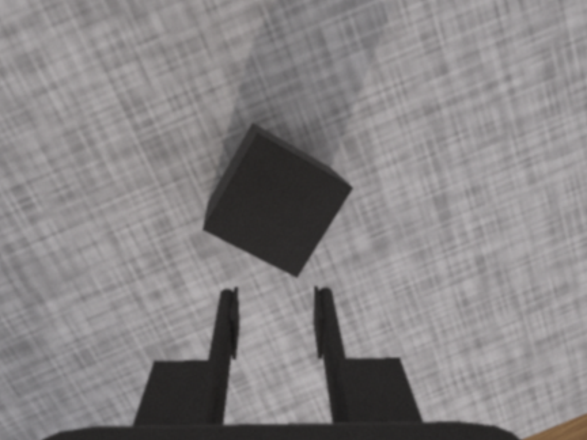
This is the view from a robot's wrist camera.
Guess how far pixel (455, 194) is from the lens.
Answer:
The depth is 0.250 m.
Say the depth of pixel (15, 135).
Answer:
Roughly 0.213 m from the viewpoint.
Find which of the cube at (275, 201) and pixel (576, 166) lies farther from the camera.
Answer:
That would be pixel (576, 166).
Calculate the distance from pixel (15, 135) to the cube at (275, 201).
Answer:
0.129 m
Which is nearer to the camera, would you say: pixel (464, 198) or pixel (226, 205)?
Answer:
Pixel (226, 205) is in front.
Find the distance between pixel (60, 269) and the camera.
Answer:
Around 0.235 m.
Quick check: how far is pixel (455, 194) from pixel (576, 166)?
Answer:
About 0.067 m apart.
